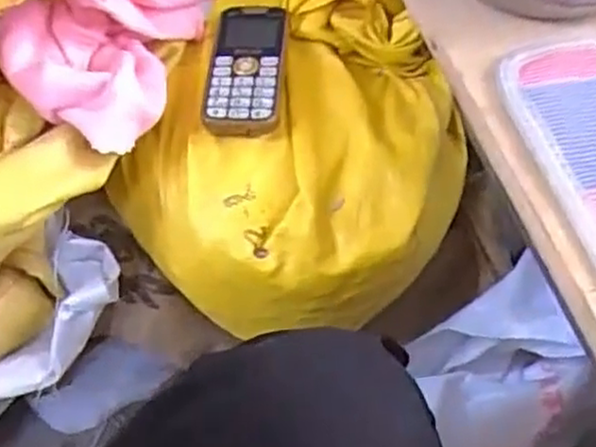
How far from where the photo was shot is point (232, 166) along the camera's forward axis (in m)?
0.521

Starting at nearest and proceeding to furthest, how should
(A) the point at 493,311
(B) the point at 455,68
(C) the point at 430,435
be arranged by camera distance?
(C) the point at 430,435 < (B) the point at 455,68 < (A) the point at 493,311

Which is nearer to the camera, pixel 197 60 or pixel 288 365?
pixel 288 365

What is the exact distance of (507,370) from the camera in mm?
644

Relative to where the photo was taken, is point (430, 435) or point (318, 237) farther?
point (318, 237)

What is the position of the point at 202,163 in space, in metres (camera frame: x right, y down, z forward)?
(-0.071, -0.045, 0.524)

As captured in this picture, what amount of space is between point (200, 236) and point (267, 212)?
0.053 metres

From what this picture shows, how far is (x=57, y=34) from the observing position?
517 mm

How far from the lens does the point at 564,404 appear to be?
579mm

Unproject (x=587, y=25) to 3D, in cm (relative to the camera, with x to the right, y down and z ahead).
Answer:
(19.9, -13.7, 49.7)

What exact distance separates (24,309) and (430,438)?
0.370m

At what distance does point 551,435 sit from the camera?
580 millimetres

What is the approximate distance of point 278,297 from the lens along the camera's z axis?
1.705 ft

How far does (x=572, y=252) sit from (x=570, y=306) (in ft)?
0.109

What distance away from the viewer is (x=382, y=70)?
2.002 ft

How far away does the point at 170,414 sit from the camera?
367 millimetres

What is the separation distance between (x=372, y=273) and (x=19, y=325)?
299 millimetres

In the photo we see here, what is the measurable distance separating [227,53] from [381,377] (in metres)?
0.297

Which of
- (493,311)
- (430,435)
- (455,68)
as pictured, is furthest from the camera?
(493,311)

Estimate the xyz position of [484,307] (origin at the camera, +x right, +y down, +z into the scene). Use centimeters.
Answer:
(14.3, 6.4, 56.7)

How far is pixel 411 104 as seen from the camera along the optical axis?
1.863ft

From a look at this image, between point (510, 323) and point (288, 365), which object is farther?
point (510, 323)

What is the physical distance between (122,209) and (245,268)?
131 mm
